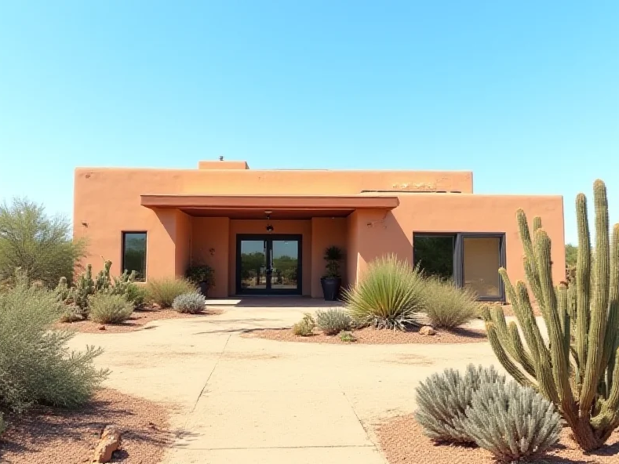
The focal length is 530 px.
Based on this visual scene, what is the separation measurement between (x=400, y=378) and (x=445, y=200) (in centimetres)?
1164

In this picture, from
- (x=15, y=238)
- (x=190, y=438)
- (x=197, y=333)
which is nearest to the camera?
(x=190, y=438)

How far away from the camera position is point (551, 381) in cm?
422

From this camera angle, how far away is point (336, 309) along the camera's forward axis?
38.3 ft

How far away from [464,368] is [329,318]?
3857 millimetres

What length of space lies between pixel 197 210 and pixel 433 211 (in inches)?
318

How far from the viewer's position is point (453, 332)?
11435 mm

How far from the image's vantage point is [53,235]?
17.2 m

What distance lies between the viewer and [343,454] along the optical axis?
4.41m

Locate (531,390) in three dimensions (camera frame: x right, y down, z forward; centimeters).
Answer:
(170, 121, 407)

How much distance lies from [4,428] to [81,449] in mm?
624

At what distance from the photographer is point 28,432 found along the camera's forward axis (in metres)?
4.51

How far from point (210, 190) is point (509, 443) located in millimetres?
16816

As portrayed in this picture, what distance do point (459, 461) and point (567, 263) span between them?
29.4 meters

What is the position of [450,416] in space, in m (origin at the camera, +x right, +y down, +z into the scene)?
(1.20, 1.57, 4.52)

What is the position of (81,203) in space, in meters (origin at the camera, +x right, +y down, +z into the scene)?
(-7.82, -0.98, 18.35)

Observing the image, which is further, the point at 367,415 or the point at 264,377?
the point at 264,377

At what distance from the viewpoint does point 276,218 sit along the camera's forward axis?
21579 millimetres

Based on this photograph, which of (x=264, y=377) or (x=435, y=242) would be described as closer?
(x=264, y=377)

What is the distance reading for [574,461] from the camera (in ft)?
13.2

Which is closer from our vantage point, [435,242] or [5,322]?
[5,322]

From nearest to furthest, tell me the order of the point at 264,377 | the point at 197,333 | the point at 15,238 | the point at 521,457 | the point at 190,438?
the point at 521,457
the point at 190,438
the point at 264,377
the point at 197,333
the point at 15,238

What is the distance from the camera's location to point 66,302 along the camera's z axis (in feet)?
45.7
